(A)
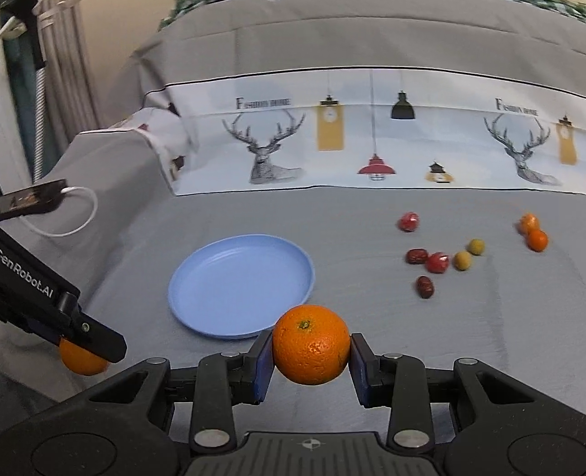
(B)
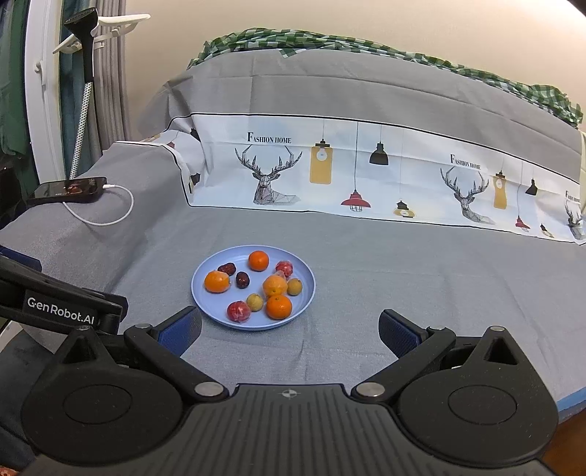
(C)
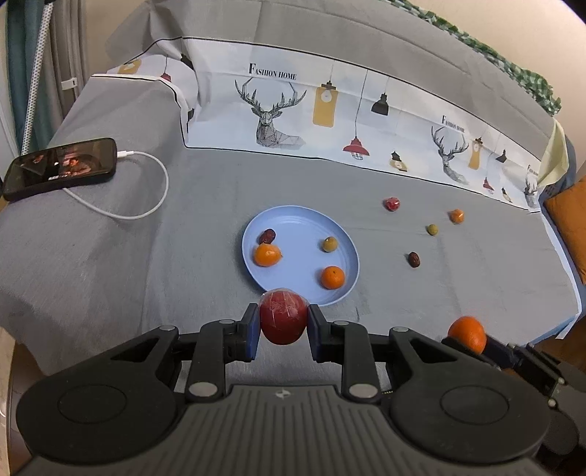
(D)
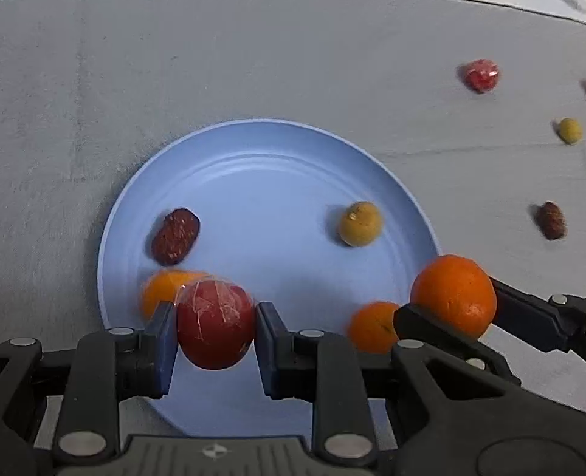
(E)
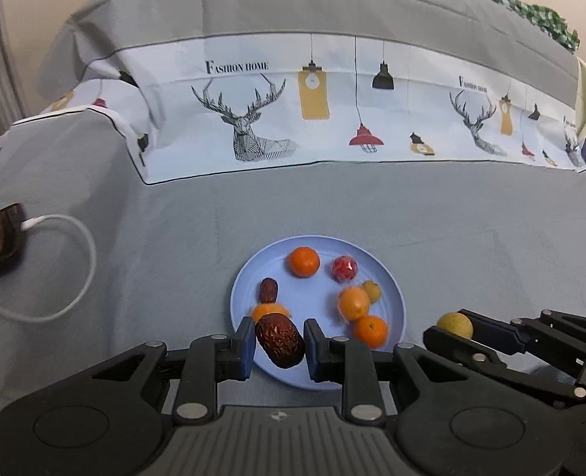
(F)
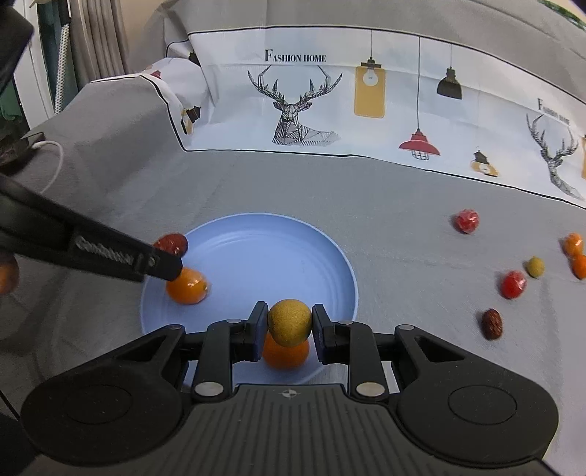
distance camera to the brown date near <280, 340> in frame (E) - 13.1 cm
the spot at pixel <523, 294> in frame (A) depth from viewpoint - 38.8 cm
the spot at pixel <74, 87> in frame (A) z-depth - 88.8 cm
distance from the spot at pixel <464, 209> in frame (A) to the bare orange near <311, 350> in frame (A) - 55.9 cm
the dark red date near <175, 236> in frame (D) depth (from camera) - 23.8 cm
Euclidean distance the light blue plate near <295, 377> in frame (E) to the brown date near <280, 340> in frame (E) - 16.9 cm
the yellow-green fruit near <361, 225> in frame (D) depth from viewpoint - 26.8 cm
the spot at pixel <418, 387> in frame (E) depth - 6.6 cm
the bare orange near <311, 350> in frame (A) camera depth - 12.1 cm
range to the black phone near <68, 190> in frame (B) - 35.2 cm
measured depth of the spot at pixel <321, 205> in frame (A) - 63.0 cm
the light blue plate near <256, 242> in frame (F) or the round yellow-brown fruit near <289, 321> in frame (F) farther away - the light blue plate
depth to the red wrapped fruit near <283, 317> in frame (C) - 13.1 cm
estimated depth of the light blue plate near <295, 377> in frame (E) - 27.3 cm
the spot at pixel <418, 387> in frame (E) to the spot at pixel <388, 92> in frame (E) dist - 67.9 cm
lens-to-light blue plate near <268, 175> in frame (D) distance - 28.0 cm
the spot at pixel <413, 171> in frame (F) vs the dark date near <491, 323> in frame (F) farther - the spot at pixel <413, 171> in frame (F)
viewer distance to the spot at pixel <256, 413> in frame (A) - 31.3 cm
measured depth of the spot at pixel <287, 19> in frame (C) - 51.3 cm
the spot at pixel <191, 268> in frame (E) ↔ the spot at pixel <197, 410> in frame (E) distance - 33.0 cm
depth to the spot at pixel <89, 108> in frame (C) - 33.2 cm
